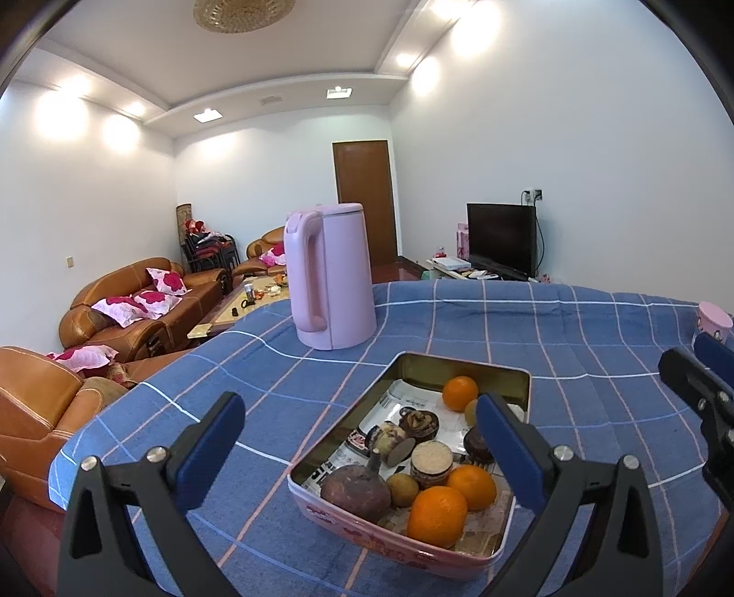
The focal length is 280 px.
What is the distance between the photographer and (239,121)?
3375mm

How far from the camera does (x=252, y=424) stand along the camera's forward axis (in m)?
0.273

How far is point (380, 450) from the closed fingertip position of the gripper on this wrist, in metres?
0.108

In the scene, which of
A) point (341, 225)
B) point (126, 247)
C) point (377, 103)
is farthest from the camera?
point (377, 103)

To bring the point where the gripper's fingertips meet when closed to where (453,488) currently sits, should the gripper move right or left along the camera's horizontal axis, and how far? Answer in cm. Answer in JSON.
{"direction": "right", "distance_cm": 6.1}

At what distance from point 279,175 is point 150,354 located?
129.41 inches

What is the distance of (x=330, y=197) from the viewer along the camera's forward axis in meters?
4.022

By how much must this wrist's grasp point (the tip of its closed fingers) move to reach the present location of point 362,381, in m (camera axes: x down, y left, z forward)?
(0.049, -0.005, 0.208)

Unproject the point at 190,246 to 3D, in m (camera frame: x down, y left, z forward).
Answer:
(-0.945, 2.368, 3.360)

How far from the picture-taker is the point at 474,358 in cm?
35.8

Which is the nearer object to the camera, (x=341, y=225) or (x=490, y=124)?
(x=341, y=225)

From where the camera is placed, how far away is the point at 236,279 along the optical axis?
3.115 m

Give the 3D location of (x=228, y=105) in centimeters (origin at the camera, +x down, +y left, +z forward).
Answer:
(-290.1, 181.7, 279.8)

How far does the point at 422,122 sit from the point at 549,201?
2155mm

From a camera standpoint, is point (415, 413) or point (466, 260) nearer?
point (415, 413)

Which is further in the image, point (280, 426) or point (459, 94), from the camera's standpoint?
point (459, 94)

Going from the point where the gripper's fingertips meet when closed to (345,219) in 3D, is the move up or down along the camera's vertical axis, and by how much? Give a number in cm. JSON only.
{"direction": "up", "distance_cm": 16.7}

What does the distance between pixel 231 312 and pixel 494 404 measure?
1.828 metres

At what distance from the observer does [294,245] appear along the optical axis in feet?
1.069

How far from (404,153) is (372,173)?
0.680 metres

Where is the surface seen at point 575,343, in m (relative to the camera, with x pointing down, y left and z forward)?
(0.046, -0.342, 0.346)

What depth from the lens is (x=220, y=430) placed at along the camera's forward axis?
3.16 inches

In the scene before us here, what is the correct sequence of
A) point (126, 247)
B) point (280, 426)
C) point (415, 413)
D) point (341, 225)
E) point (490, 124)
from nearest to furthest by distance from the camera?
point (415, 413) < point (280, 426) < point (341, 225) < point (490, 124) < point (126, 247)

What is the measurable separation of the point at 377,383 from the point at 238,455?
0.514 ft

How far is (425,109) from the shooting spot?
2.543m

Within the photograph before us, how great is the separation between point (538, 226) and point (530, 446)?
68.71 inches

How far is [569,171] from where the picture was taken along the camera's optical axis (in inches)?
42.09
